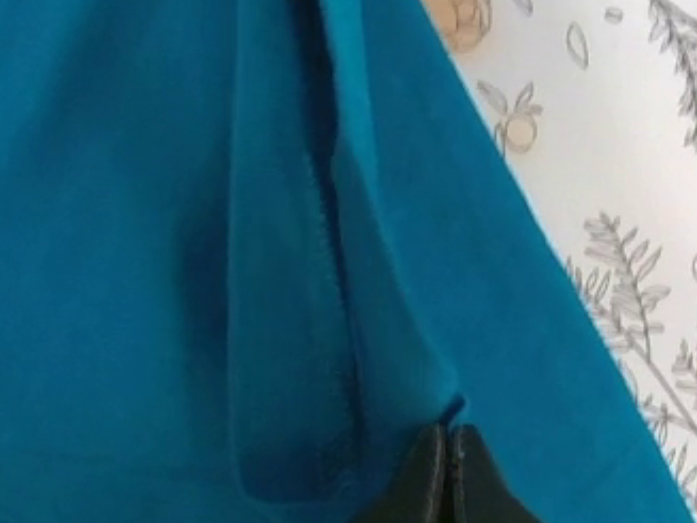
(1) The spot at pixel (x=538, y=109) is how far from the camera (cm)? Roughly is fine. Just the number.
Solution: 18
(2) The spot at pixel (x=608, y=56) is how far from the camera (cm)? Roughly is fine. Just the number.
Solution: 18
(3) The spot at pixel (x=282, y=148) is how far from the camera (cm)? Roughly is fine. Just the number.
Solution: 17
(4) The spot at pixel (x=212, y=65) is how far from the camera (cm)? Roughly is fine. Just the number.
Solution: 17
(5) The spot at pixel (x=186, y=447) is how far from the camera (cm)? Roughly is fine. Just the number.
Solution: 17
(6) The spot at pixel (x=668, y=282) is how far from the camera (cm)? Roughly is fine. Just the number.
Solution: 19
